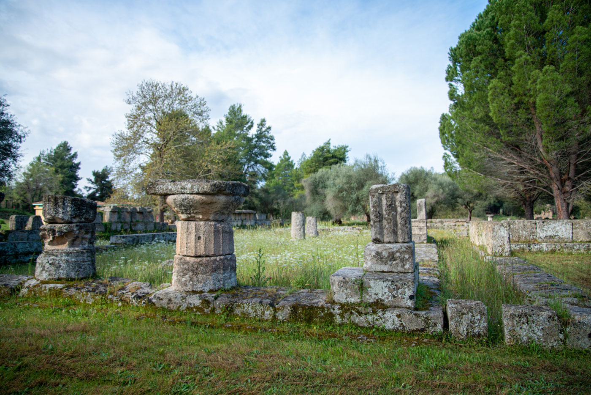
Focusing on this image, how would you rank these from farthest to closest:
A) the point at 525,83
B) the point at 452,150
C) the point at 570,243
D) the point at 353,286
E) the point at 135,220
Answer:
the point at 452,150 > the point at 135,220 > the point at 525,83 > the point at 570,243 > the point at 353,286

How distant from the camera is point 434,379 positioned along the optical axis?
241cm

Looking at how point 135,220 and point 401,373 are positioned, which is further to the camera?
point 135,220

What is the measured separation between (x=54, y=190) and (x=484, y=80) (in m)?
39.3

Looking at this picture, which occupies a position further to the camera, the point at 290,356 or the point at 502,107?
the point at 502,107

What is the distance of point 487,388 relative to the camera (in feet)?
7.51

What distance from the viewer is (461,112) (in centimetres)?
1655

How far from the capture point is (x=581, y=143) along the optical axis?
12.8 m

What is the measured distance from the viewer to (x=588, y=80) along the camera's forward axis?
11.5m

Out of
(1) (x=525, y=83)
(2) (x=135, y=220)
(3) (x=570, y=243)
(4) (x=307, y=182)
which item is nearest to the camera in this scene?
(3) (x=570, y=243)

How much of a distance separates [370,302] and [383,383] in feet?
3.87

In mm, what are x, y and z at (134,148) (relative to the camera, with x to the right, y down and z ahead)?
(-9356, -2825, 18453)

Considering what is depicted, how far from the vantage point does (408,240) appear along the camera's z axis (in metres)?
3.83

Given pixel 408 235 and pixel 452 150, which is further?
pixel 452 150

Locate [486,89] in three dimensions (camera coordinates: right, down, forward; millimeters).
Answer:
(8618, -4847, 14367)

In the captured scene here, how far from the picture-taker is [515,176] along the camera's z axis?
1427 centimetres

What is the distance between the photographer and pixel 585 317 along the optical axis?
2.83 m

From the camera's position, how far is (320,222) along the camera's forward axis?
2420 cm

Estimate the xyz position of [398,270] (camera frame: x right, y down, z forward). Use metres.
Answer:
(1.21, 0.86, 3.75)

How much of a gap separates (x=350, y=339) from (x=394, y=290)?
715 mm

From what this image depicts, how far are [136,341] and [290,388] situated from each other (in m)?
1.73

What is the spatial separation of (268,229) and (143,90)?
36.6ft

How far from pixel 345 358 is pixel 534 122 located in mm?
14354
